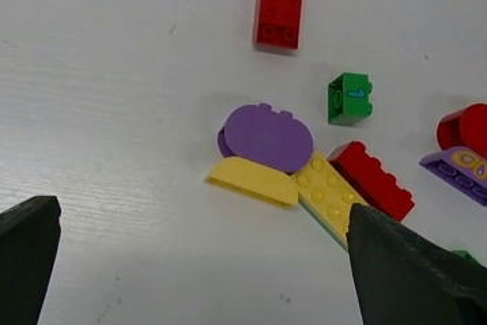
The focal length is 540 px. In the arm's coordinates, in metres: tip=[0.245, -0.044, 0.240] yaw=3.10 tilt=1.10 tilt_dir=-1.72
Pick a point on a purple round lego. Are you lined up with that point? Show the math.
Purple round lego: pixel (263, 135)
Spot straight below the gripper: (151, 243)
Error right in the picture ≈ 0.071 m
Error up in the picture ≈ 0.072 m
Picture right, in the arm's axes = (cos(yaw), sin(yaw)) = (cos(3.10), sin(3.10)) = (-0.999, 0.042)
Picture up, in the arm's axes = (-sin(yaw), cos(yaw)) = (-0.042, -0.999)
Move = error right × picture right + error up × picture up = 0.071 × (-0.999, 0.042) + 0.072 × (-0.042, -0.999) = (-0.074, -0.069) m
Goal = tip + move = (0.245, -0.044) + (-0.074, -0.069) = (0.171, -0.113) m
Distance to move = √((-0.074)² + (-0.069)²) = 0.101 m
Lined up (within 0.02 m)? 0.101 ≥ 0.02, so no
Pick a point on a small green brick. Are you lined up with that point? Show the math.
Small green brick: pixel (350, 106)
Spot straight below the gripper: (151, 243)
Error right in the picture ≈ 0.135 m
Error up in the picture ≈ 0.096 m
Picture right, in the arm's axes = (cos(yaw), sin(yaw)) = (cos(3.10), sin(3.10)) = (-0.999, 0.042)
Picture up, in the arm's axes = (-sin(yaw), cos(yaw)) = (-0.042, -0.999)
Move = error right × picture right + error up × picture up = 0.135 × (-0.999, 0.042) + 0.096 × (-0.042, -0.999) = (-0.139, -0.090) m
Goal = tip + move = (0.245, -0.044) + (-0.139, -0.090) = (0.106, -0.134) m
Distance to move = √((-0.139)² + (-0.090)²) = 0.166 m
Lined up (within 0.02 m)? 0.166 ≥ 0.02, so no
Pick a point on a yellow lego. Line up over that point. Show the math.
Yellow lego: pixel (328, 196)
Spot straight below the gripper: (151, 243)
Error right in the picture ≈ 0.122 m
Error up in the picture ≈ 0.033 m
Picture right, in the arm's axes = (cos(yaw), sin(yaw)) = (cos(3.10), sin(3.10)) = (-0.999, 0.042)
Picture up, in the arm's axes = (-sin(yaw), cos(yaw)) = (-0.042, -0.999)
Move = error right × picture right + error up × picture up = 0.122 × (-0.999, 0.042) + 0.033 × (-0.042, -0.999) = (-0.123, -0.028) m
Goal = tip + move = (0.245, -0.044) + (-0.123, -0.028) = (0.122, -0.072) m
Distance to move = √((-0.123)² + (-0.028)²) = 0.126 m
Lined up already (within 0.02 m)? 0.126 ≥ 0.02, so no
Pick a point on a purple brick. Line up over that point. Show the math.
Purple brick: pixel (461, 167)
Spot straight below the gripper: (151, 243)
Error right in the picture ≈ 0.219 m
Error up in the picture ≈ 0.054 m
Picture right, in the arm's axes = (cos(yaw), sin(yaw)) = (cos(3.10), sin(3.10)) = (-0.999, 0.042)
Picture up, in the arm's axes = (-sin(yaw), cos(yaw)) = (-0.042, -0.999)
Move = error right × picture right + error up × picture up = 0.219 × (-0.999, 0.042) + 0.054 × (-0.042, -0.999) = (-0.221, -0.045) m
Goal = tip + move = (0.245, -0.044) + (-0.221, -0.045) = (0.024, -0.089) m
Distance to move = √((-0.221)² + (-0.045)²) = 0.226 m
Lined up already (within 0.02 m)? 0.226 ≥ 0.02, so no
